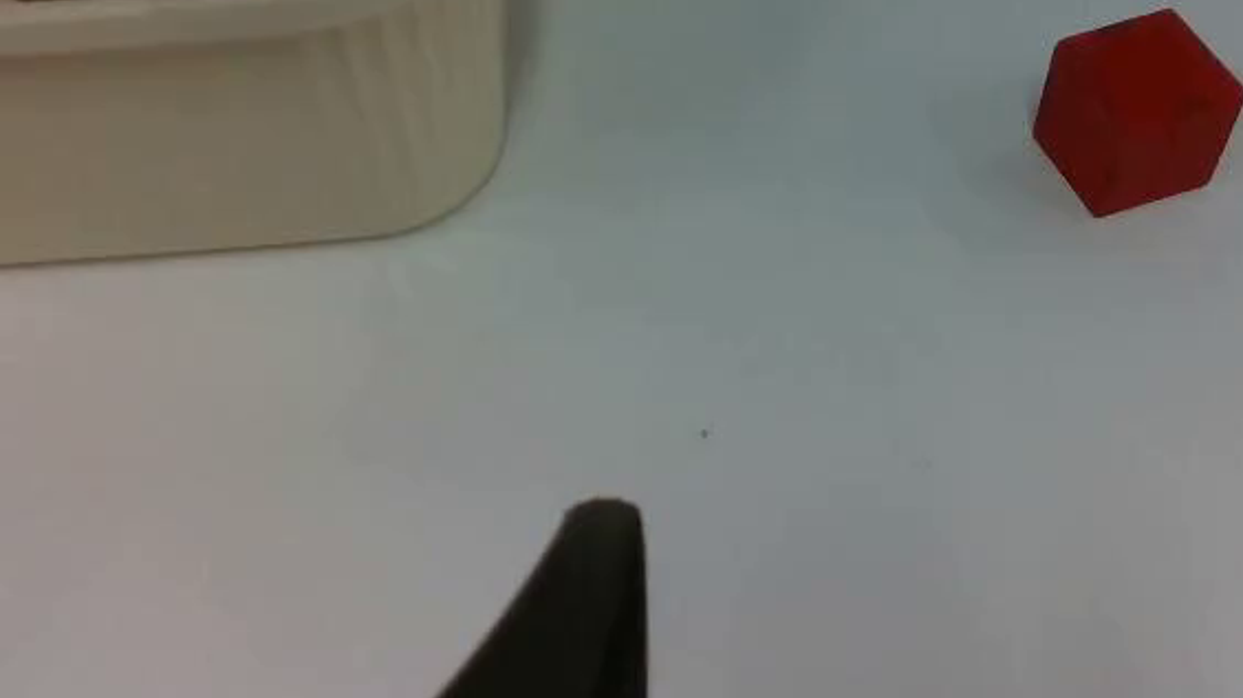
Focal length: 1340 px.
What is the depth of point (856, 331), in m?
0.48
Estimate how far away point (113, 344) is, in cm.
47.7
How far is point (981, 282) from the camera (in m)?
0.49
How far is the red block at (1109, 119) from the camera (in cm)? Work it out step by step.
Physical size ≈ 7.8 cm
Opposite edges: (1037, 141), (1240, 81)
Size in the image = √((1240 - 1037)² + (141 - 81)²) = 212 px
Distance = focal length · physical size / size in the image = 1340 · 7.8 / 212 = 49.3 cm
